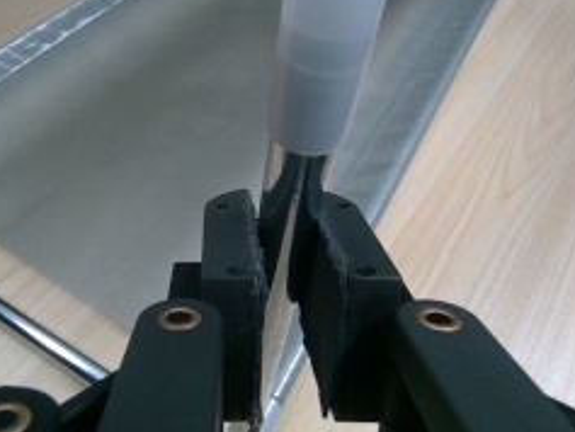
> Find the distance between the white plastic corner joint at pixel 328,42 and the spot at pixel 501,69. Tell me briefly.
It comes to 0.369 meters.
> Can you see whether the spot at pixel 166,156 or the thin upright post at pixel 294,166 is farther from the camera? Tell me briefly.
The spot at pixel 166,156 is deeper.
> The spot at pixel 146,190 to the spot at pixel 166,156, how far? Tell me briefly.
About 0.028 meters, straight-line.
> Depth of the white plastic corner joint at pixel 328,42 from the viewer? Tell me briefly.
Maybe 0.073 meters.
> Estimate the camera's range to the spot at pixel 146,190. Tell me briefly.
Roughly 0.285 meters.
